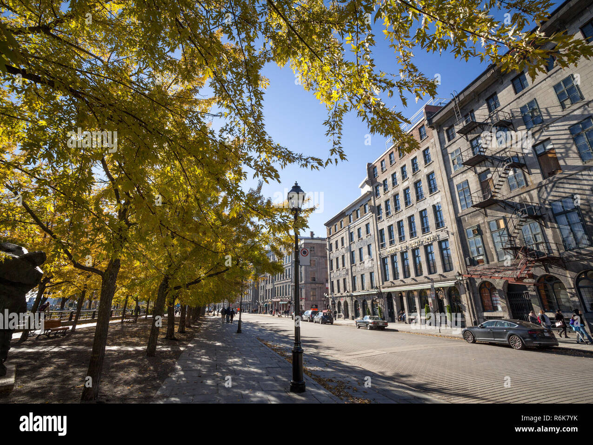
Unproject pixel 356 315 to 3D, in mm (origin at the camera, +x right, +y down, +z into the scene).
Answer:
(8702, 13562, 38230)

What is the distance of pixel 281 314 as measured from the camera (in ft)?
204

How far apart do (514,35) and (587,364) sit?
12.2 meters

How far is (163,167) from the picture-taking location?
547cm

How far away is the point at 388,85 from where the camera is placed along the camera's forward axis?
12.7 feet

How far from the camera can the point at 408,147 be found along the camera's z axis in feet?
13.0

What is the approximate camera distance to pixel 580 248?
1503cm

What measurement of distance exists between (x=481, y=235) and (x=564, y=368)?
1415 centimetres

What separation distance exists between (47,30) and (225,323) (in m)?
33.7

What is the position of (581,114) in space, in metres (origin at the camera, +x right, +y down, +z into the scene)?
(16.92, -6.39, 15.47)

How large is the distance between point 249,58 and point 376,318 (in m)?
25.9

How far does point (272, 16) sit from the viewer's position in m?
4.35

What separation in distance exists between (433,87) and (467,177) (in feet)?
75.5

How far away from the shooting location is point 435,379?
7735mm

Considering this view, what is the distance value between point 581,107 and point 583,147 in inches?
93.0

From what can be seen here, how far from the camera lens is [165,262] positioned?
30.9 feet

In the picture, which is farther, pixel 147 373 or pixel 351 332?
pixel 351 332

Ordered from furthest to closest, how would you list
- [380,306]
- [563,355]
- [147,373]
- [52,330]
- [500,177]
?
[380,306], [500,177], [52,330], [563,355], [147,373]

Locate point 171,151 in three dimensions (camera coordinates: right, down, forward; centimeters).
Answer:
(-210, -119, 443)

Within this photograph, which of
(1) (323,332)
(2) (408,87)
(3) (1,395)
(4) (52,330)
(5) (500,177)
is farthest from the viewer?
(1) (323,332)

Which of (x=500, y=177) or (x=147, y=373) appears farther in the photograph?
(x=500, y=177)

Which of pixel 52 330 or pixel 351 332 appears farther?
pixel 351 332

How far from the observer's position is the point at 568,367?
8.72m
